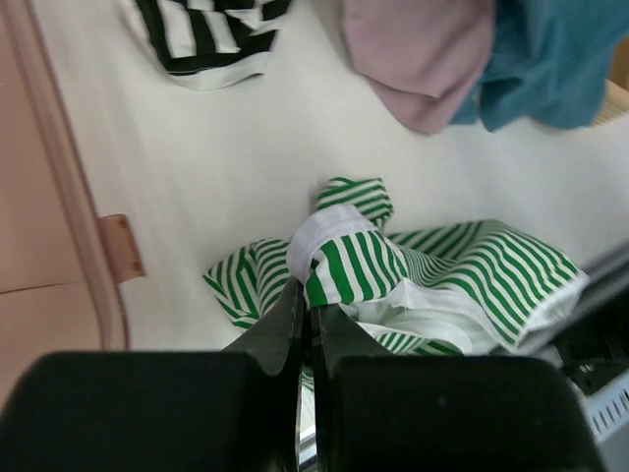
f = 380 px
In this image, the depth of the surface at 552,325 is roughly 40 centimetres.
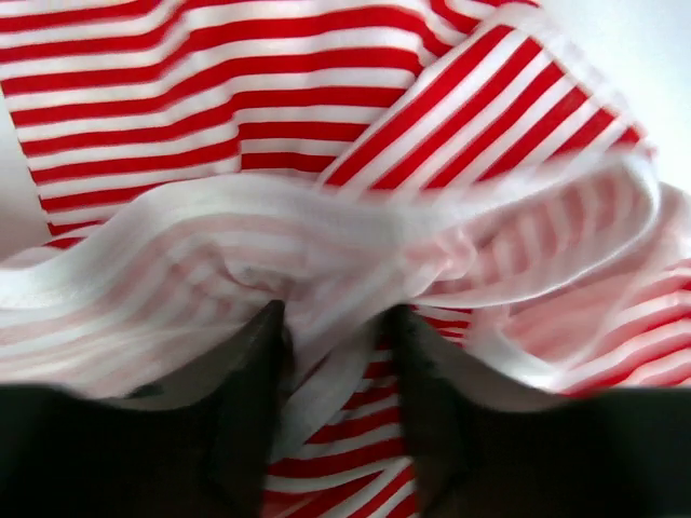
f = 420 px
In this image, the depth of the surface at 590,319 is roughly 15 centimetres.
